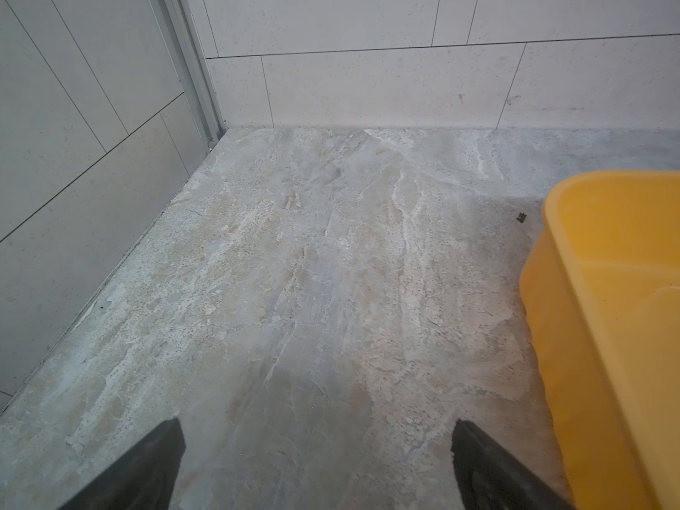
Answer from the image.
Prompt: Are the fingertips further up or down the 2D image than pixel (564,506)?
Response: In the 2D image, the fingertips appear further up.

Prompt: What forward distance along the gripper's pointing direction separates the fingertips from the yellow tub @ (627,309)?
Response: Approximately 8.4 cm.

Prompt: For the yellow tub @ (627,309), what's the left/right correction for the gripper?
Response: Just about 19.6 cm right.

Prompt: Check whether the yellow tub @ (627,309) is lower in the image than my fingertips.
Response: No.

